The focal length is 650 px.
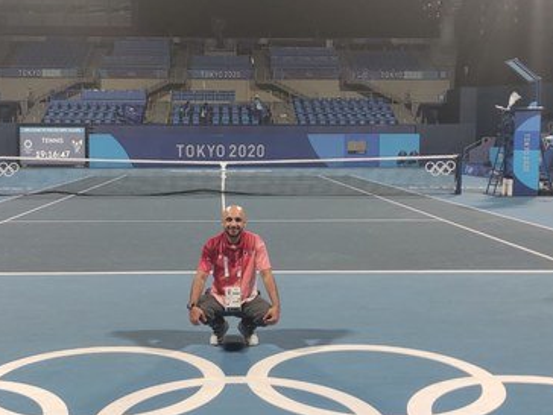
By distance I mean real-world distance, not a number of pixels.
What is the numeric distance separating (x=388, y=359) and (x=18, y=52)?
53.9 metres

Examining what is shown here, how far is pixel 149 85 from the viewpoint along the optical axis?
5151 centimetres

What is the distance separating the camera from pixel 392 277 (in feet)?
30.5

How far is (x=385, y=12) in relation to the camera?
182ft

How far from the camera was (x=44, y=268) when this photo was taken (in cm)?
964

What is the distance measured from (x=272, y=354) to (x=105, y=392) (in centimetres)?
161

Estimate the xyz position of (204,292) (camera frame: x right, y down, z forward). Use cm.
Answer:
(-72, 84, 638)

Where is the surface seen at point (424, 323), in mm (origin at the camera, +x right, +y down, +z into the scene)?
(1541, 1207, 6951)

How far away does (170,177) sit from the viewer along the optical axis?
33.8 metres

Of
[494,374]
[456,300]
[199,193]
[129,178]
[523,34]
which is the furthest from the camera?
[523,34]

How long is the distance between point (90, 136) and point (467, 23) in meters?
30.0

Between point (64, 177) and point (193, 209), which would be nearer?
point (193, 209)

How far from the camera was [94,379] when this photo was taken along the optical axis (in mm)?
5118

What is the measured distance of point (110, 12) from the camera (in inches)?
2146

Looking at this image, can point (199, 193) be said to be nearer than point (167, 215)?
No

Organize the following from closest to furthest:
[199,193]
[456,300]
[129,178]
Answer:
[456,300] < [199,193] < [129,178]

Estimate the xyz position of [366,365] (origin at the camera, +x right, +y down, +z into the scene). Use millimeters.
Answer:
(752, 1327, 5553)

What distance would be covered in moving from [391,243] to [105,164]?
3227 cm

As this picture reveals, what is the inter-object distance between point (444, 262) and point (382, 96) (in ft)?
145

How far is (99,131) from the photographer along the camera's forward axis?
3968 centimetres

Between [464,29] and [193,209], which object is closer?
[193,209]

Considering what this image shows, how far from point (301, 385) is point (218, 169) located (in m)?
35.1

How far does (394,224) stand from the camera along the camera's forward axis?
1533cm
